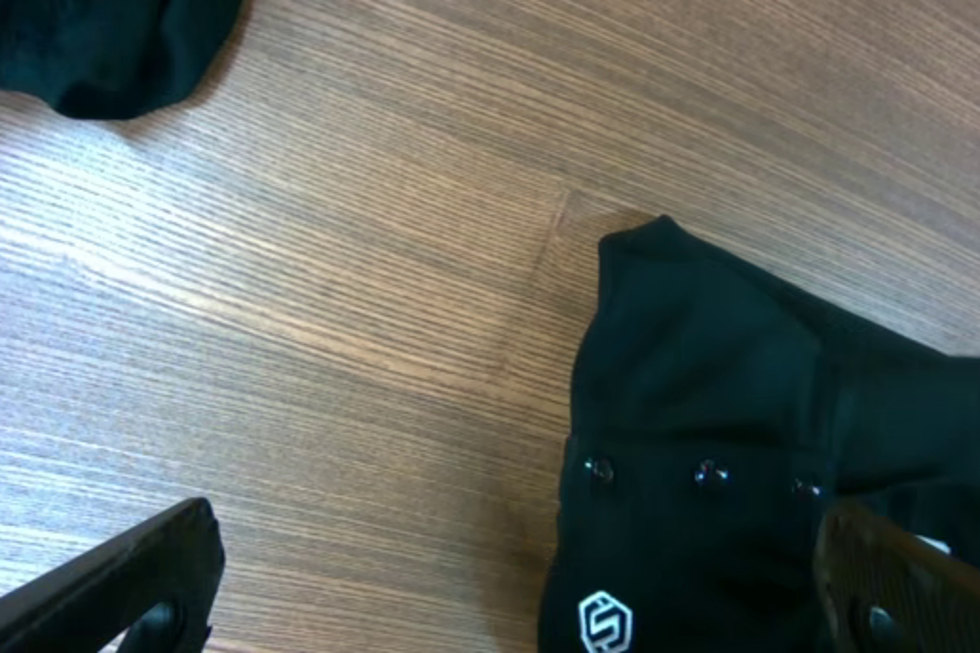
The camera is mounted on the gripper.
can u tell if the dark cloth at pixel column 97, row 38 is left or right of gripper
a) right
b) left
b
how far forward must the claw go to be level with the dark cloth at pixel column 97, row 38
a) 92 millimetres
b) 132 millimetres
b
